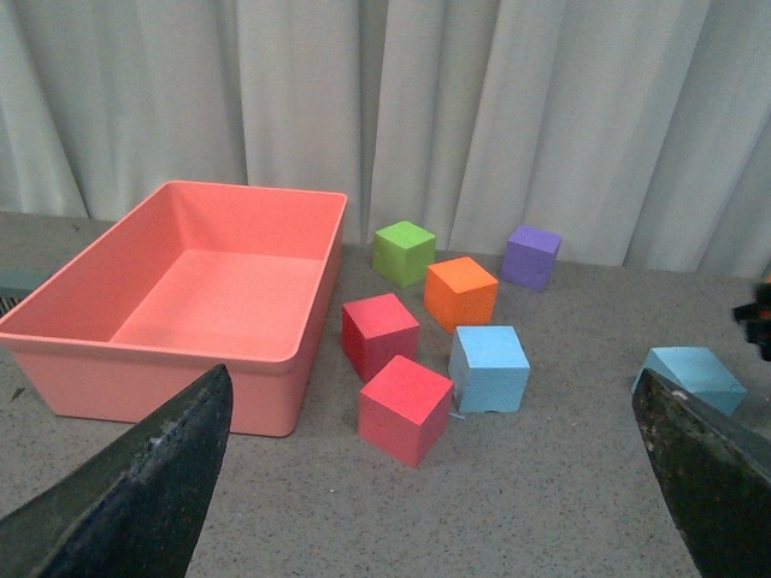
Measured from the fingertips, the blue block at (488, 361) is 0.347 meters away.
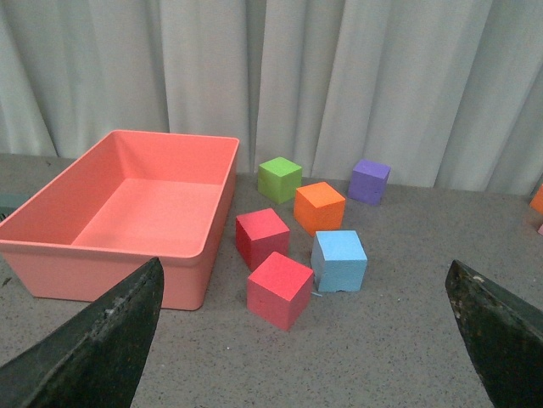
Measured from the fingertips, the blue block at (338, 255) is 0.347 meters away.
